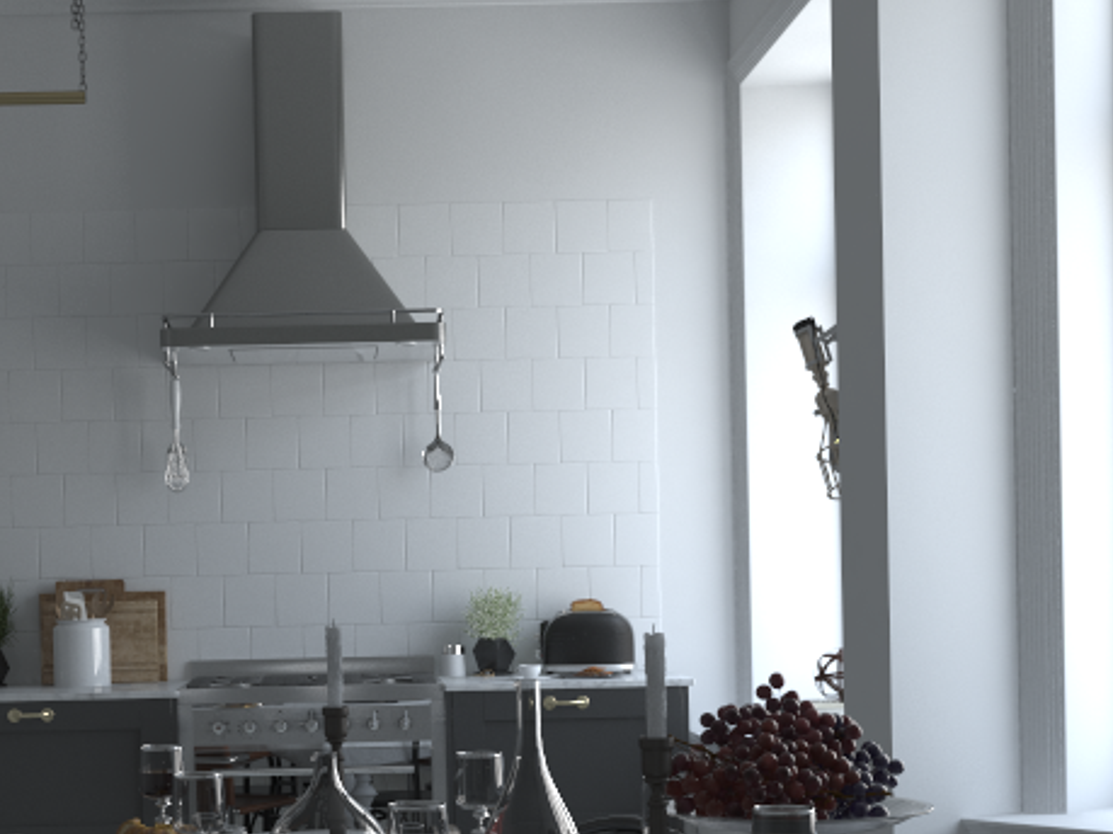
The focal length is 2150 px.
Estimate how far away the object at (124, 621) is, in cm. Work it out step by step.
Edges: (37, 632), (167, 632)
Physical size ≈ 41.2 cm
Apparent size = 167 - 37 = 130 px
Distance = focal length * physical size / apparent size = 2150 * 41.2 / 130 = 681.4 cm
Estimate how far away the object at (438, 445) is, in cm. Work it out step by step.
Edges: (438, 364), (428, 470)
Physical size ≈ 33.6 cm
Apparent size = sqrt((438 - 428)^2 + (470 - 364)^2) = 106 px
Distance = focal length * physical size / apparent size = 2150 * 33.6 / 106 = 681.5 cm
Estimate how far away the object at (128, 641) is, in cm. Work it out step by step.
Edges: (40, 637), (166, 637)
Physical size ≈ 39.9 cm
Apparent size = 166 - 40 = 126 px
Distance = focal length * physical size / apparent size = 2150 * 39.9 / 126 = 680.8 cm
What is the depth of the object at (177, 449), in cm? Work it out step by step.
Edges: (175, 368), (166, 486)
Physical size ≈ 37.4 cm
Apparent size = sqrt((175 - 166)^2 + (486 - 368)^2) = 118 px
Distance = focal length * physical size / apparent size = 2150 * 37.4 / 118 = 681.4 cm
